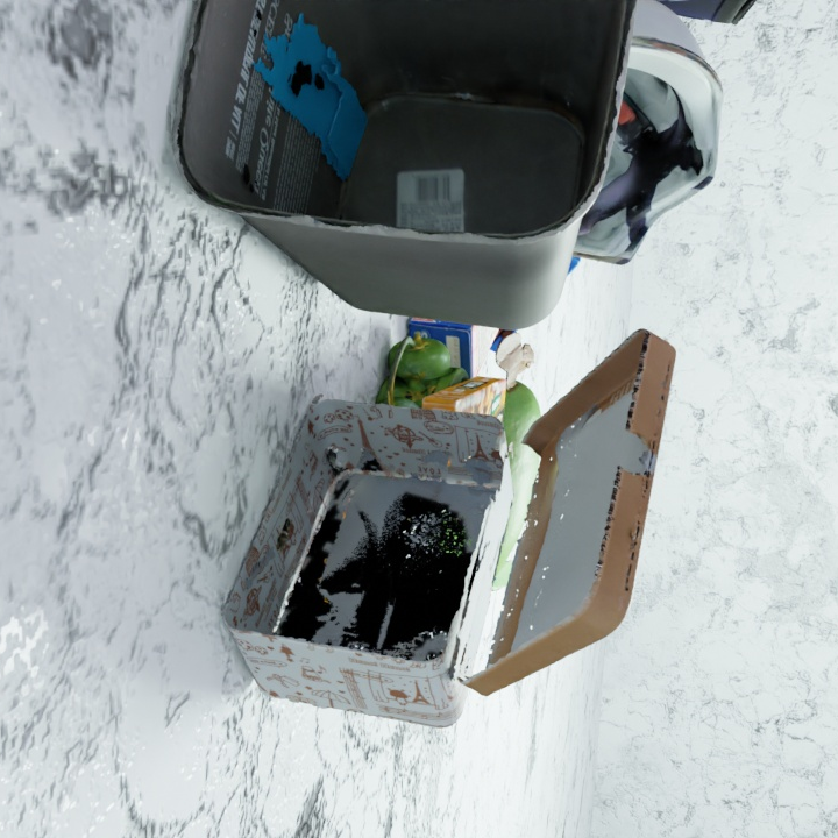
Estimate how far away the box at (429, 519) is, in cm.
59.5
